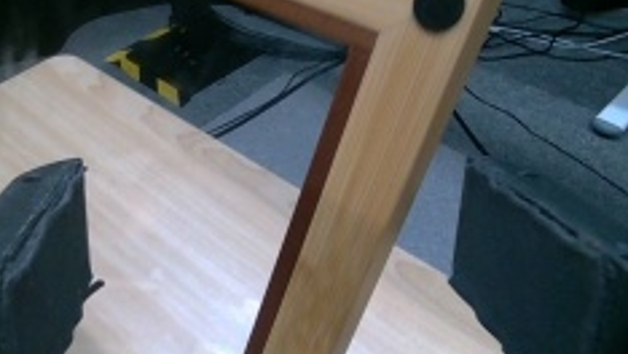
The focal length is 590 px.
Need depth of the surface at x=49, y=135 from the camera. I need it in mm. No need to be exact.
~224 mm
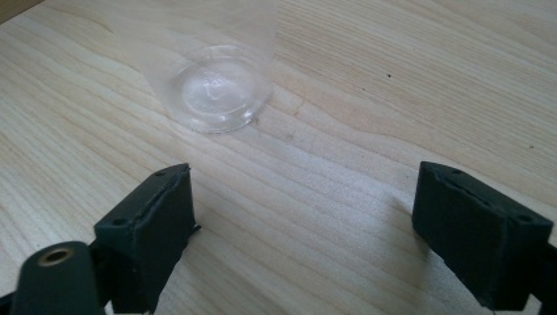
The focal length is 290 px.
Need depth of the surface at x=78, y=150 from the camera. I need it in mm. No need to be exact.
~117 mm
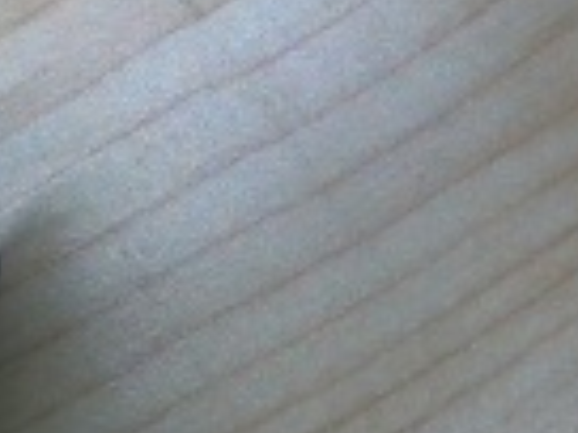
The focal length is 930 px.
Need depth of the surface at x=482, y=48 from the camera. I need it in mm. No need to be exact.
~107 mm
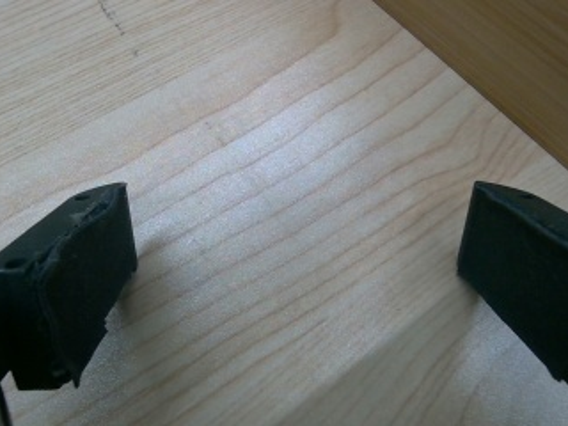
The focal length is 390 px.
Need depth of the surface at x=359, y=86 from the camera. I need it in mm. No need to be exact.
~122 mm
